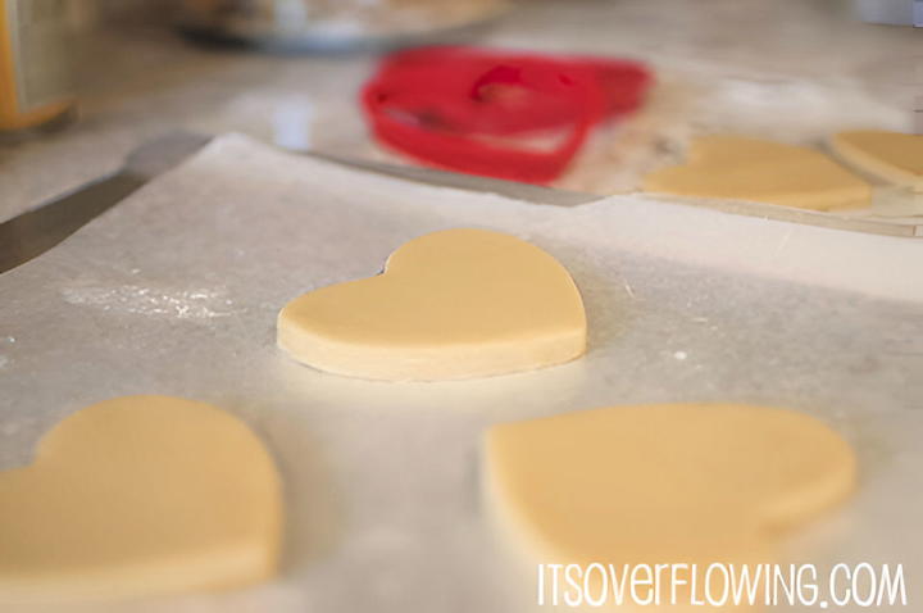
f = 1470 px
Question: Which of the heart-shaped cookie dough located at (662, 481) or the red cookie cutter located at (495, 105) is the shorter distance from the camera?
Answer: The heart-shaped cookie dough.

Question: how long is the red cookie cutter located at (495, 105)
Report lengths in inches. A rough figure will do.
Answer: 4 in.

